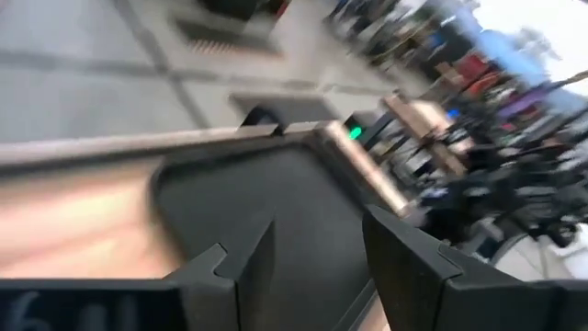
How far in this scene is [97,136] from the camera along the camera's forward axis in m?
1.453

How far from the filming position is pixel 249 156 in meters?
0.585

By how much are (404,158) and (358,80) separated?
2481mm

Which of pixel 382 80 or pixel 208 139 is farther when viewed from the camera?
pixel 382 80

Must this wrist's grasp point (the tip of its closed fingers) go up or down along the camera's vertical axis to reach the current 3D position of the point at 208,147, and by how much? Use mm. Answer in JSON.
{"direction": "up", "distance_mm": 55}

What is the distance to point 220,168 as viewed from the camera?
0.515 metres

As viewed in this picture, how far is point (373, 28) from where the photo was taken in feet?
17.266

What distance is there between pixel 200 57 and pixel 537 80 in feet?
13.964

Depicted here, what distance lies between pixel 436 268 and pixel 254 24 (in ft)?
14.212

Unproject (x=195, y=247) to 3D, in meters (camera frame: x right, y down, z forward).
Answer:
(-0.133, 0.105, 0.393)

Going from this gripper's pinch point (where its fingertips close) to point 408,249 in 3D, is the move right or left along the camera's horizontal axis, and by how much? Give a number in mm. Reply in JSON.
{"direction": "right", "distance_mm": 17}

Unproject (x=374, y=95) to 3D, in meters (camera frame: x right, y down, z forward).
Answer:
(1.269, -1.184, 4.808)

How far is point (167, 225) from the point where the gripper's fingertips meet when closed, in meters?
0.338

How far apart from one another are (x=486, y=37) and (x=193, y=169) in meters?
5.103

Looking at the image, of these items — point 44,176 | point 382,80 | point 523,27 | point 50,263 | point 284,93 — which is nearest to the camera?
point 50,263

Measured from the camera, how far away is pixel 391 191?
33.14 inches

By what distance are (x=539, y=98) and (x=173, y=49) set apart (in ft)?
13.812

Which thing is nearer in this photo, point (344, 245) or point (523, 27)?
point (344, 245)

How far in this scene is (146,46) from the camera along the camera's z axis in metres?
2.217

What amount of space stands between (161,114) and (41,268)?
170.0 centimetres

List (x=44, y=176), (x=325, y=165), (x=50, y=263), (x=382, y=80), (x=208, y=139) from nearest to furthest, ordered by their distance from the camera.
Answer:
(x=50, y=263) < (x=44, y=176) < (x=208, y=139) < (x=325, y=165) < (x=382, y=80)

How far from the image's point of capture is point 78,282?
36 millimetres

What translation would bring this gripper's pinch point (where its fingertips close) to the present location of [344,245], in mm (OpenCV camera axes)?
(85, 132, 468)

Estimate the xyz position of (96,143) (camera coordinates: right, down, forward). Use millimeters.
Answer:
(-267, -33, 395)

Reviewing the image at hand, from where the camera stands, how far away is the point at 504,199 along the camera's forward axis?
1.508 feet

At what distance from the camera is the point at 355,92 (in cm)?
443.5

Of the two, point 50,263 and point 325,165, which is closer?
point 50,263
